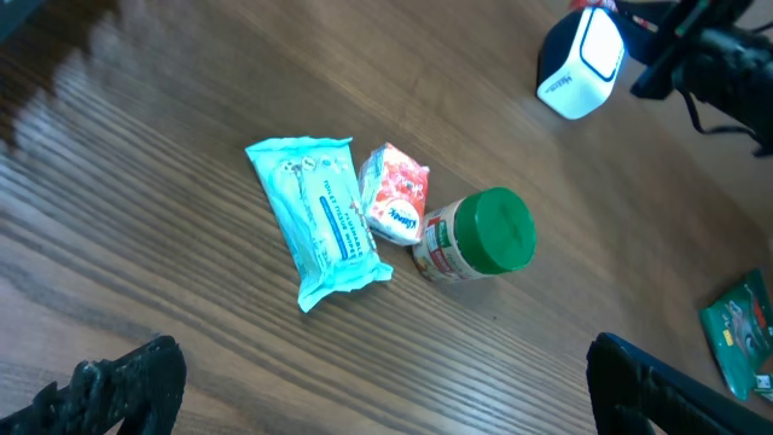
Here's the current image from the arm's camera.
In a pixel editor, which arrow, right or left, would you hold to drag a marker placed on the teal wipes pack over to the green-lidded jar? Right
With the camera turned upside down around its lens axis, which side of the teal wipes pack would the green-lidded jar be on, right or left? Left
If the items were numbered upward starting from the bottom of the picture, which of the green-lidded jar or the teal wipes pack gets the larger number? The teal wipes pack
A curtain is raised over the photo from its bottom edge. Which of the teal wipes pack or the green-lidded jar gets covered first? The green-lidded jar
